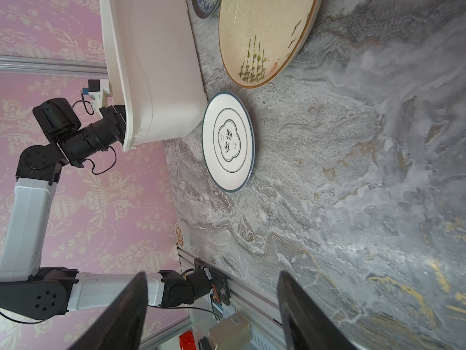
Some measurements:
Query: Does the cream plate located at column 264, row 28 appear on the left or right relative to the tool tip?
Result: right
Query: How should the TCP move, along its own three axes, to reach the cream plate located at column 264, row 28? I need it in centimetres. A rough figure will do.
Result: right 7, then up 13, then forward 27
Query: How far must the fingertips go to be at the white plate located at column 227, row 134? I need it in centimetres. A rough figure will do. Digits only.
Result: 32
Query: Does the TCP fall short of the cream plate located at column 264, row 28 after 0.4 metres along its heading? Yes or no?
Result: no
